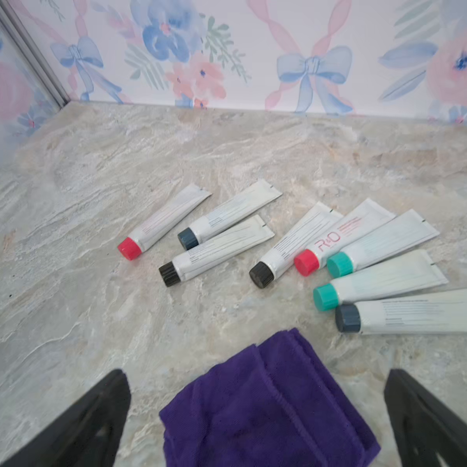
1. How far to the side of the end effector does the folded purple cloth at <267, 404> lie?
right by 0.2 cm
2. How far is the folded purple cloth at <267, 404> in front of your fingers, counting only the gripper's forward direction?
approximately 9.9 cm
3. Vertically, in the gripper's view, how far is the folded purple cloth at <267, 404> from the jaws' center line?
down by 16.9 cm
